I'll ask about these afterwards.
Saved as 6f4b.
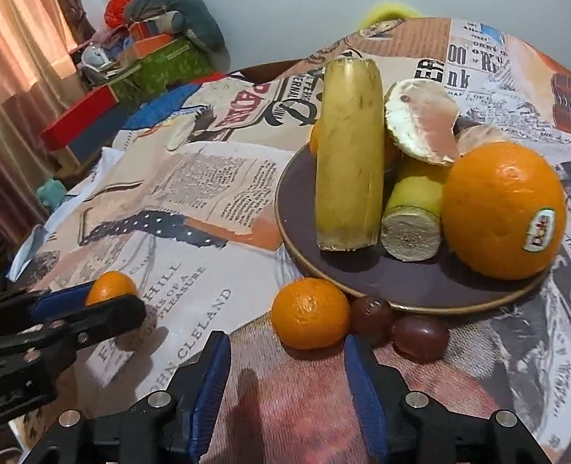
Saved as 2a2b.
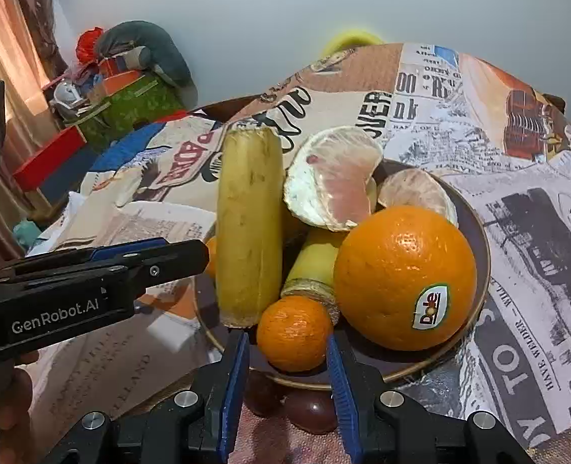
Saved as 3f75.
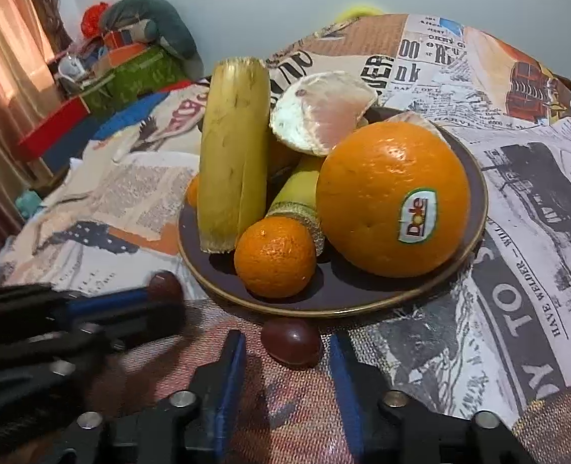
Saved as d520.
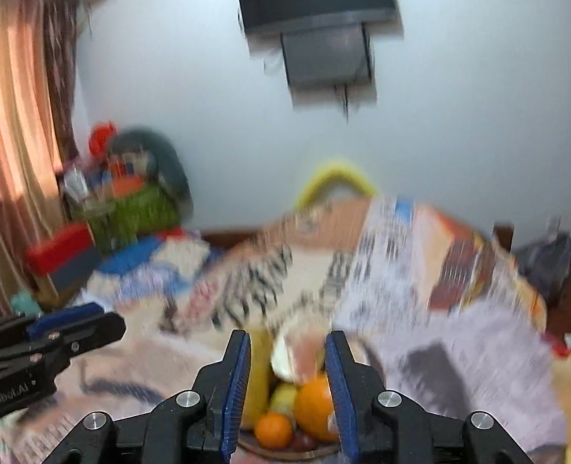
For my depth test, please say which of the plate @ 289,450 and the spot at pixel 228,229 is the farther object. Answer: The spot at pixel 228,229.
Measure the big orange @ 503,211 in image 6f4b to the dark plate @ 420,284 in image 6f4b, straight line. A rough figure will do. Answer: Roughly 58 mm.
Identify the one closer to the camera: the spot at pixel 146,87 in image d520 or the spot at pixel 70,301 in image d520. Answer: The spot at pixel 70,301 in image d520.
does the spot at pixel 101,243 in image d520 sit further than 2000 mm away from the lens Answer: No.
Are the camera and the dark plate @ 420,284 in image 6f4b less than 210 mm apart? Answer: Yes.
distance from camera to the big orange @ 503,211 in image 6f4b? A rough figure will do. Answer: Roughly 104 mm.
